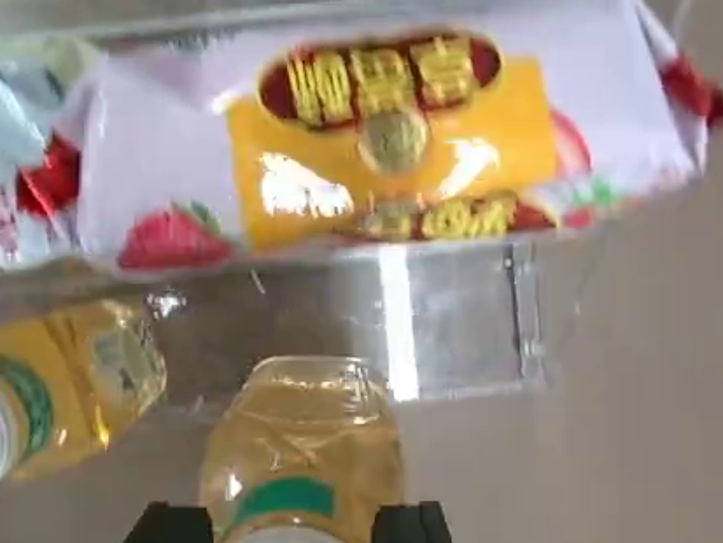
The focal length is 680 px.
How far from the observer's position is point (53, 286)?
325mm

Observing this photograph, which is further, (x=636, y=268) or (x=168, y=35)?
(x=636, y=268)

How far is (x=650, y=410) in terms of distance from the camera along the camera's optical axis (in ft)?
1.189

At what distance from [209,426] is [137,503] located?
0.188 feet

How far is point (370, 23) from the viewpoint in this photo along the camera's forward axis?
181mm

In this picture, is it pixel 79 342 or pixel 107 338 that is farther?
pixel 107 338

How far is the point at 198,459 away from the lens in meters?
0.349

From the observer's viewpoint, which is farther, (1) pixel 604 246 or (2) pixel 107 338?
(1) pixel 604 246

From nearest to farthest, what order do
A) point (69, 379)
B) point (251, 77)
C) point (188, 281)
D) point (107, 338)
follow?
point (251, 77)
point (69, 379)
point (107, 338)
point (188, 281)

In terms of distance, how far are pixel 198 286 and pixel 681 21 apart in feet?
0.916

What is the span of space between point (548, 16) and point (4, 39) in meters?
0.149

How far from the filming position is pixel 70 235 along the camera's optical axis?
169 mm

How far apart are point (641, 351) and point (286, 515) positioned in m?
0.282

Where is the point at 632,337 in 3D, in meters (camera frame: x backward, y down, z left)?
(-0.360, 0.035, -0.143)

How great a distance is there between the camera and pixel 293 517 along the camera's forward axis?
0.130 meters

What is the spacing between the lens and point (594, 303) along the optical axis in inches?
14.10

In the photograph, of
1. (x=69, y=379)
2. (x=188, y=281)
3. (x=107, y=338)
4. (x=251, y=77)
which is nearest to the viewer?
(x=251, y=77)

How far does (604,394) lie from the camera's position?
1.183 feet

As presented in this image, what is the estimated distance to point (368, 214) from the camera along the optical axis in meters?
0.176

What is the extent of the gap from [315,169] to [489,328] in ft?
0.677

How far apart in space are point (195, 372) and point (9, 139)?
0.635ft

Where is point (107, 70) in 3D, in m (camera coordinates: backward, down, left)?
(-0.174, -0.051, 0.065)

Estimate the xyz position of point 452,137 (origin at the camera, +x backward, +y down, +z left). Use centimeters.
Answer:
(-17.4, -3.3, -2.3)
